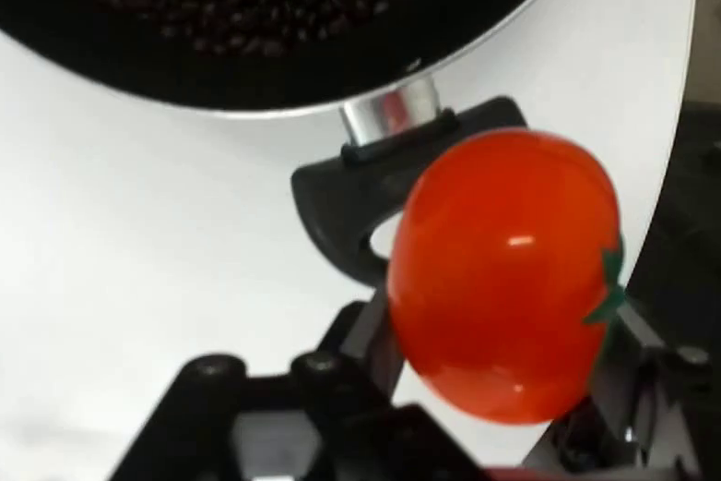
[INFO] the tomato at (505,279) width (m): 0.045
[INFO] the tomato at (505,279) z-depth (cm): 13.4
